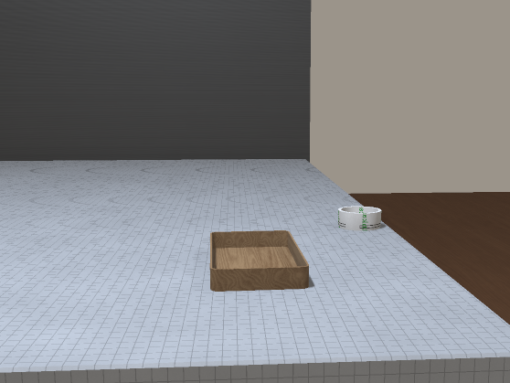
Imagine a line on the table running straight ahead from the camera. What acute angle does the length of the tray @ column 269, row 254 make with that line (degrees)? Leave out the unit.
4
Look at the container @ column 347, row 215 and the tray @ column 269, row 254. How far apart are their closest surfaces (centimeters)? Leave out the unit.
11.4
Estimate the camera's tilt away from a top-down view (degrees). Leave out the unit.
82
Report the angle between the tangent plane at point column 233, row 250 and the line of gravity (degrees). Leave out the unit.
88
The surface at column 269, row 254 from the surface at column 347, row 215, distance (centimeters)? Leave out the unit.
15.2
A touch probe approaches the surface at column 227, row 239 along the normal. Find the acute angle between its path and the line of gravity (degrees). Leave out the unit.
90
